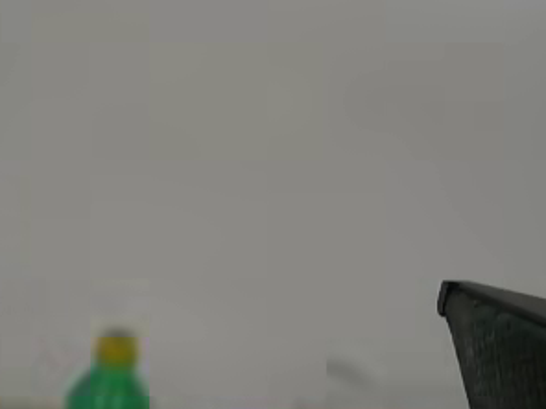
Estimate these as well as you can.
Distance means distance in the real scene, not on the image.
Calculate the distance from point (471, 374) to point (478, 303).
roughly 10 mm

how far away is point (478, 303) from the camera in this shot
roughly 100 mm

What's the distance to point (334, 362) from the camera position?
roughly 727 mm

Distance from point (334, 362) to point (521, 301)?
roughly 650 mm

Let me know the depth of point (471, 374).
roughly 102 mm

Say the depth of point (521, 301).
roughly 94 mm

